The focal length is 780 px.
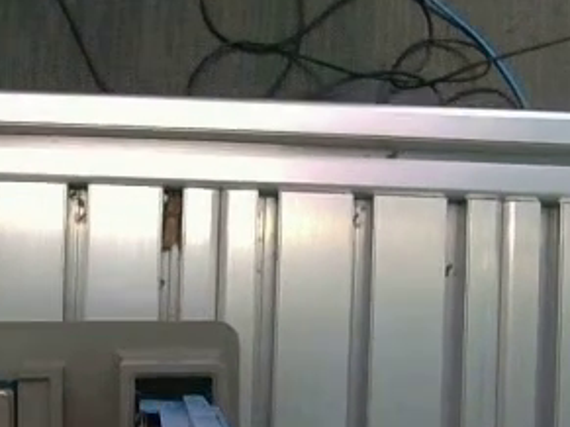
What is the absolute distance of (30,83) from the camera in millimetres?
1151

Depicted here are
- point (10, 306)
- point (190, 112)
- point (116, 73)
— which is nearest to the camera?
point (10, 306)

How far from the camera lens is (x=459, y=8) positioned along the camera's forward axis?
50.40 inches

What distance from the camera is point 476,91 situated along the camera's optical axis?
126.8 centimetres

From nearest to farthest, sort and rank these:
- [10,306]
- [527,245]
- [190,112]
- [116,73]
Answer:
1. [10,306]
2. [190,112]
3. [527,245]
4. [116,73]

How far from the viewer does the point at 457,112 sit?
35.0 cm

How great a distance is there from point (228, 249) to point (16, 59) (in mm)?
940

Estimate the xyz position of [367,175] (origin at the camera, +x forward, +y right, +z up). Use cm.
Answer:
(34.1, 3.3, 1.6)

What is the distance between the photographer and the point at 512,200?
35.1 centimetres

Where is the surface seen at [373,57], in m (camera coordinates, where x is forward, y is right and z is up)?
(1.246, 0.129, 0.234)

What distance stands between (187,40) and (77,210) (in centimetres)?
91.7

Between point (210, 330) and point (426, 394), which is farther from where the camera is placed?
point (426, 394)

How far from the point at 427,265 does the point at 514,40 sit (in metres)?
1.031

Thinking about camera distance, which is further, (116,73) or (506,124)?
(116,73)

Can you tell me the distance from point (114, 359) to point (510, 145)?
7.45 inches

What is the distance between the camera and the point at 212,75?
1.201 m

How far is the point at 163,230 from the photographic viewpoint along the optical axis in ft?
1.072

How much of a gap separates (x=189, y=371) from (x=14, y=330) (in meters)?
0.077

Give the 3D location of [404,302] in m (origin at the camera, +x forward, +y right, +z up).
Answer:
(0.339, 0.049, -0.038)

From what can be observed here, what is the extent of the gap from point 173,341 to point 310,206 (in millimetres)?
82

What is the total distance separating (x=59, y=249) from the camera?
1.031 ft

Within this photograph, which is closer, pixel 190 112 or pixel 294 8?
pixel 190 112

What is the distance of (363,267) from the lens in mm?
341
